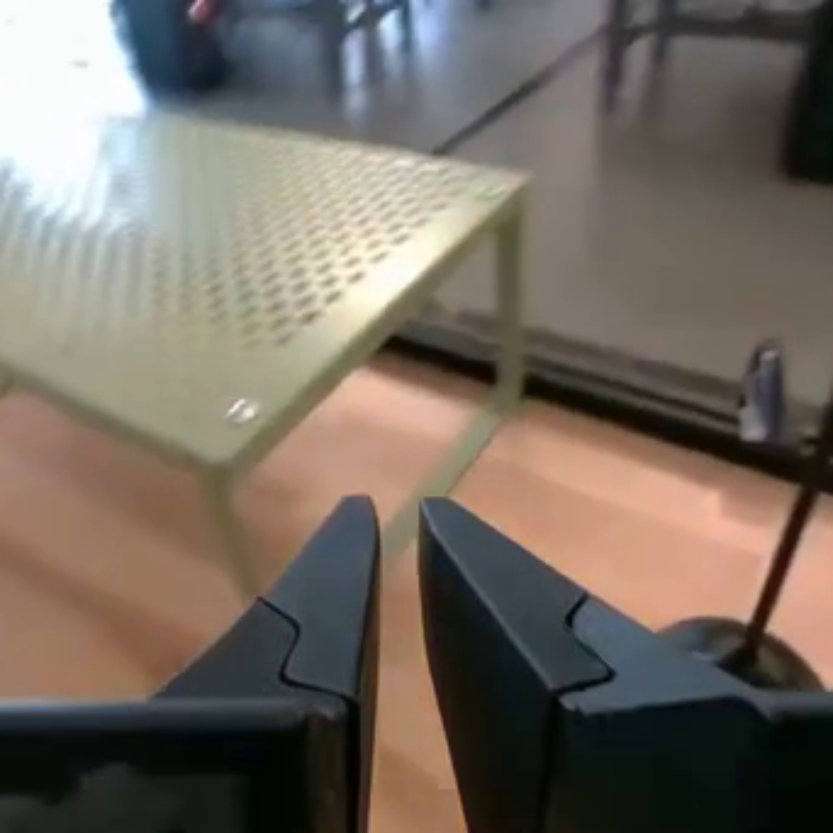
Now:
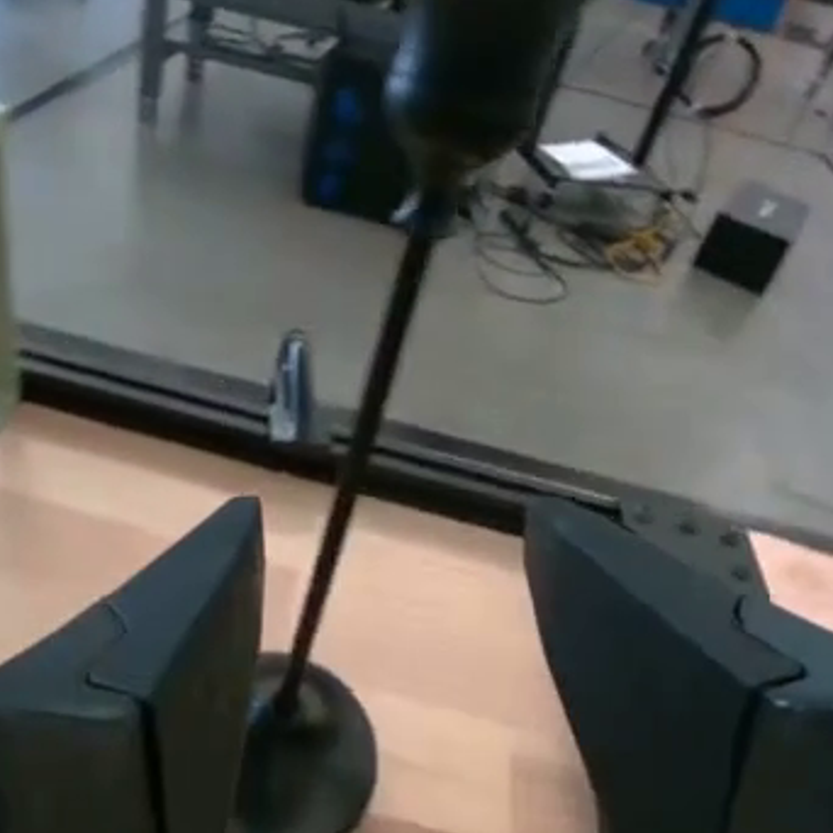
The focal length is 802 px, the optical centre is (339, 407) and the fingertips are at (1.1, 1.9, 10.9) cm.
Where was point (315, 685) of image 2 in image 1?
[772, 649]
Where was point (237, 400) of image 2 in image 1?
[709, 402]
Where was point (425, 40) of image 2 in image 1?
out of view
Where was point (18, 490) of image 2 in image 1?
[522, 469]
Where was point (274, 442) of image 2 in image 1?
[744, 442]
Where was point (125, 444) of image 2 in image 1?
[608, 436]
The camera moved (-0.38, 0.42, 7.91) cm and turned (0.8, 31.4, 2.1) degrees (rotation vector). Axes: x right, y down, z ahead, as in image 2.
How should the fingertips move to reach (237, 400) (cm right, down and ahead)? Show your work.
In image 1: (709, 402)
Lens distortion: small
Without the rotation = (709, 402) rotated by (-0.8, -31.4, -2.1) degrees = (246, 409)
Parallax in x = 246 − 237 = 9 px, too small to triangulate
Depth ≈ 37.0 cm
Right of the camera = (x − centre x) × depth ÷ focal length = (237 − 339) × 37.0 ÷ 802 = -4.7 cm
Down from the camera = (y − centre y) × depth ÷ focal length = (400 − 407) × 37.0 ÷ 802 = -0.3 cm
Offset = (right, down, depth) − fingertips = (-4.7, -0.3, 37.0) − (1.1, 1.9, 10.9) = (-5.8, -2.2, 26.1) cm
Is that point where the fingertips would close? no
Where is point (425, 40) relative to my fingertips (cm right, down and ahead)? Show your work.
In image 1: out of view, so can't triangulate
Depth ≈ 11.5 cm
Right of the camera = (x − centre x) × depth ÷ focal length = (425 − 339) × 11.5 ÷ 802 = 1.2 cm
Down from the camera = (y − centre y) × depth ÷ focal length = (40 − 407) × 11.5 ÷ 802 = -5.3 cm
Offset = (right, down, depth) − fingertips = (1.2, -5.3, 11.5) − (1.1, 1.9, 10.9) = (0.1, -7.2, 0.6) cm
Is that point where the fingertips would close? no
